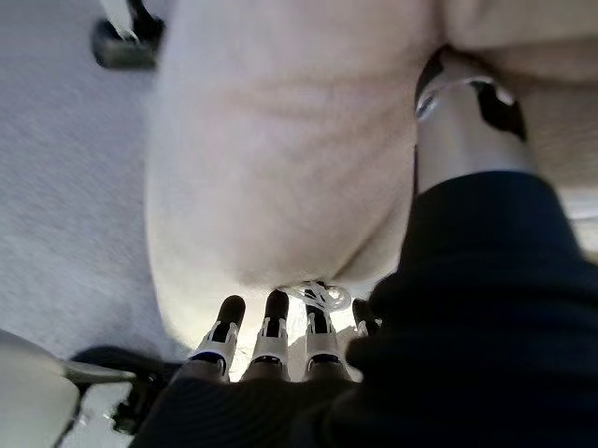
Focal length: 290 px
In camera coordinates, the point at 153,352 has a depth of 271 mm.
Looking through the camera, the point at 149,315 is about 283 mm away.
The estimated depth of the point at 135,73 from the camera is 403 mm.
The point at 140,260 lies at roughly 302 mm from the camera.
